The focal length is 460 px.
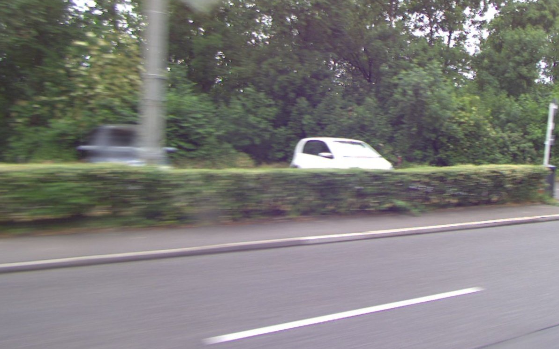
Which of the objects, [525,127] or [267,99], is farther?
[525,127]

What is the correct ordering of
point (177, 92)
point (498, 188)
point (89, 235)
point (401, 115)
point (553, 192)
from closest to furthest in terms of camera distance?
point (89, 235), point (498, 188), point (553, 192), point (177, 92), point (401, 115)

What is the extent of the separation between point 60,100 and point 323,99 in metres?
11.9

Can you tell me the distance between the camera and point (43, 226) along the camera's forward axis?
7556 millimetres

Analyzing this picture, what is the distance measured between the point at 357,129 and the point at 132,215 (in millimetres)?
16680

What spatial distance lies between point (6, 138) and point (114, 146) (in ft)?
50.2

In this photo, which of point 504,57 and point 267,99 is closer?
point 267,99

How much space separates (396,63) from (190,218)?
19.7m

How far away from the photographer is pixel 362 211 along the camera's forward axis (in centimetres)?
968

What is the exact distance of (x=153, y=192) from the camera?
8.07 metres

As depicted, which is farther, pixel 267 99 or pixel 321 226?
pixel 267 99

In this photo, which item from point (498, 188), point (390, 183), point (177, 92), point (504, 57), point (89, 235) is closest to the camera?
point (89, 235)

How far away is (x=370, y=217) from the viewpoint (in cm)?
933

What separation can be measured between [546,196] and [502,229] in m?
4.92

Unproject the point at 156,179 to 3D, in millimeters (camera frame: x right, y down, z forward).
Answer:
(-1980, 68, 7928)

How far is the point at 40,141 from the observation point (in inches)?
916

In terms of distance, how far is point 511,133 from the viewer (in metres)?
23.2

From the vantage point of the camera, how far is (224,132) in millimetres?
22168

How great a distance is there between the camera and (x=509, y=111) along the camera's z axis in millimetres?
23438

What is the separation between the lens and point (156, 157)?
27.6ft

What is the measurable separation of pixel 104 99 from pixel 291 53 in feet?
28.3

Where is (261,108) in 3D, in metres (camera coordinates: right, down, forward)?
(-0.84, -3.09, 22.57)

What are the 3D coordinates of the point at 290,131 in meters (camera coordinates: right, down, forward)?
(0.54, -1.99, 22.61)
